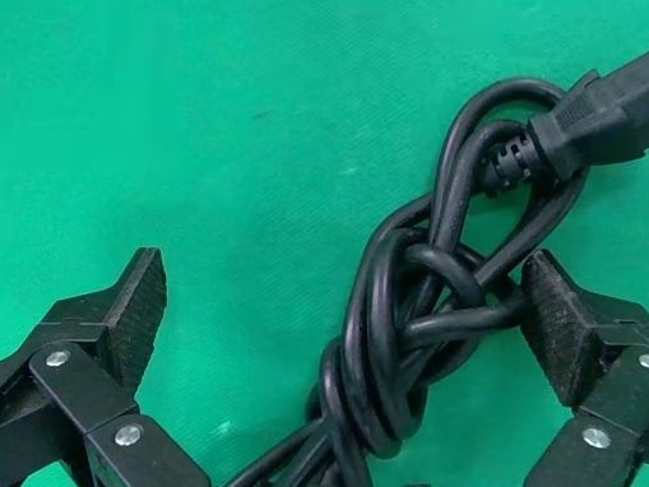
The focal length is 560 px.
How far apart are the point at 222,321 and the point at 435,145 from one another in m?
0.088

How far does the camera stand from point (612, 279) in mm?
169

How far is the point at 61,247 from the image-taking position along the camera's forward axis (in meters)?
0.183

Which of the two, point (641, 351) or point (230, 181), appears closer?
point (641, 351)

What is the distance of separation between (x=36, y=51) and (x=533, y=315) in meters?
0.178

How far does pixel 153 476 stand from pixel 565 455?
0.059m

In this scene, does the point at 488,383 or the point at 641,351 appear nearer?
the point at 641,351

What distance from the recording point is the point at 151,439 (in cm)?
8.5

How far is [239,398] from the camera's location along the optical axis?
0.179 m

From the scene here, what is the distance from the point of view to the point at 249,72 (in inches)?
6.97

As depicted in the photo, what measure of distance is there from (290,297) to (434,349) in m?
0.049

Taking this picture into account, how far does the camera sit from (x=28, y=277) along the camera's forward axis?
0.185 metres

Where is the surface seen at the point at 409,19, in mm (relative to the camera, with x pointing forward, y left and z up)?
(172, -26, 70)

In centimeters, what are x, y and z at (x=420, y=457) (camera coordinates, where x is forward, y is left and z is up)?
(17.7, -3.0, -6.8)

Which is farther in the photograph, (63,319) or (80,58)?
(80,58)

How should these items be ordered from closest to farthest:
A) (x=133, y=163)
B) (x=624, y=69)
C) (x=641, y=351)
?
(x=641, y=351)
(x=624, y=69)
(x=133, y=163)

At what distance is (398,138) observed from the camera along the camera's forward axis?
6.83 inches

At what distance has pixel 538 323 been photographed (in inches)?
5.77

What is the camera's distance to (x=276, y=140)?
17.7 centimetres

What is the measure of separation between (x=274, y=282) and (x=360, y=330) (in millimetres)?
38

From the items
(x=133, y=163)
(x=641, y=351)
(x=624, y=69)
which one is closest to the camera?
(x=641, y=351)

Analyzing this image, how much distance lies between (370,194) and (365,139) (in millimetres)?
17

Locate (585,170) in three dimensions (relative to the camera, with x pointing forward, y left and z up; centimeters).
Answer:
(15.6, -7.3, 2.0)
